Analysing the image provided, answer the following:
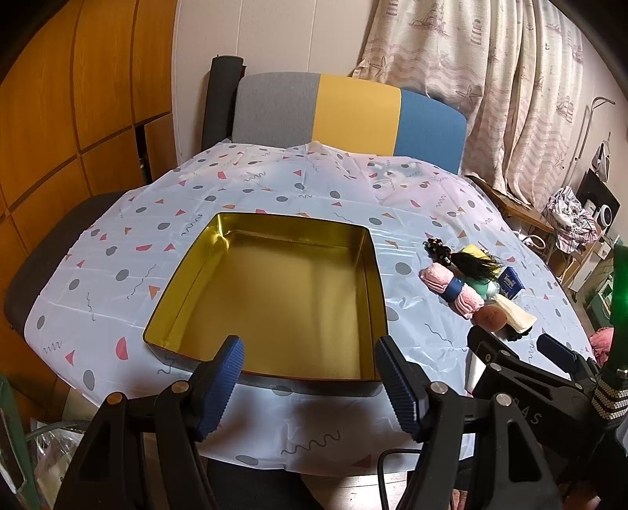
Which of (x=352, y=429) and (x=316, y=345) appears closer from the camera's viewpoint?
(x=352, y=429)

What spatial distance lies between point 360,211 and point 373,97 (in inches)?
28.11

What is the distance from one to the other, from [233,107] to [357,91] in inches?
23.48

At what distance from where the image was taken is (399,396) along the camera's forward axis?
0.08 metres

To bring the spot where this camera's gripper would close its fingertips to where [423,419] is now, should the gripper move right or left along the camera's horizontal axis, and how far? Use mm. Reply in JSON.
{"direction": "right", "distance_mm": 41}

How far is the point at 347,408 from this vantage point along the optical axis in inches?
9.55

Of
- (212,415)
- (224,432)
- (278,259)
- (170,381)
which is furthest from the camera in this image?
(278,259)

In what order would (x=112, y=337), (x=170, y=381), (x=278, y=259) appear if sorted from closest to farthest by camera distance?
(x=170, y=381) → (x=112, y=337) → (x=278, y=259)

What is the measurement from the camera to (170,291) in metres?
0.28

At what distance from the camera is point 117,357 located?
0.792 ft

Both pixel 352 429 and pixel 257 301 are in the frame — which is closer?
pixel 352 429

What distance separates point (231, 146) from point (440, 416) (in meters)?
1.02

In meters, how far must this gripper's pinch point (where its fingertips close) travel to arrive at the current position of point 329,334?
0.19

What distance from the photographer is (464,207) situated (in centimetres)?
63.9

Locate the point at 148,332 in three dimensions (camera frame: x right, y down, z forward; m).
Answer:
(-0.184, 0.067, 0.229)

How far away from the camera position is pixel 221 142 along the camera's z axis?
3.078 feet

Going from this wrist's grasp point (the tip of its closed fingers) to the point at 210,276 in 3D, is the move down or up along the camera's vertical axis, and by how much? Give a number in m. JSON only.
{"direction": "up", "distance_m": 0.031}

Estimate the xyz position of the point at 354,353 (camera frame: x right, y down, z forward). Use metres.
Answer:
(0.059, 0.103, 0.298)

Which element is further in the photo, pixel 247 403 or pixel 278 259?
pixel 278 259

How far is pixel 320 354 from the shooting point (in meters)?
0.29

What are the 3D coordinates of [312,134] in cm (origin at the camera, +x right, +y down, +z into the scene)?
(1.8, -61.8, 94.3)

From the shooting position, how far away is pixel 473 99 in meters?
0.76

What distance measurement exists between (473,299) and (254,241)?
41.1 cm

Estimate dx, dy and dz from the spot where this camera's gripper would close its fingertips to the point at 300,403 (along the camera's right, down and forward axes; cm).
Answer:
(-0.9, 11.0, 11.4)

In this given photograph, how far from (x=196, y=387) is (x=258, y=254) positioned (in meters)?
0.35

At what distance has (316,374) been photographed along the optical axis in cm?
27.3

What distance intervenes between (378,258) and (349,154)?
72.4 cm
